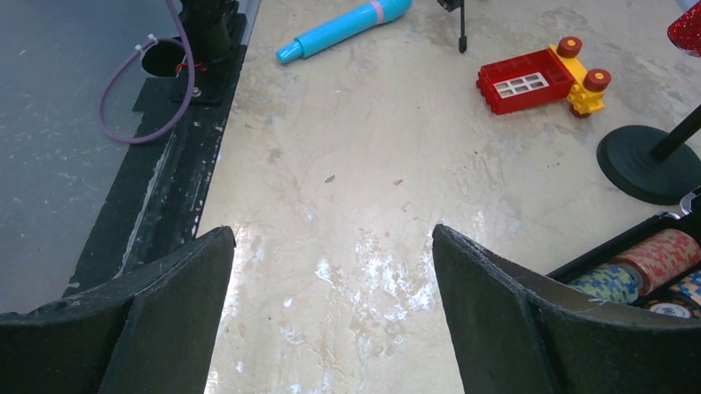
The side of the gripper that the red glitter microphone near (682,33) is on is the right.
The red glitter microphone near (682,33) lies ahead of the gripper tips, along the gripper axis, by 0.233 meters.
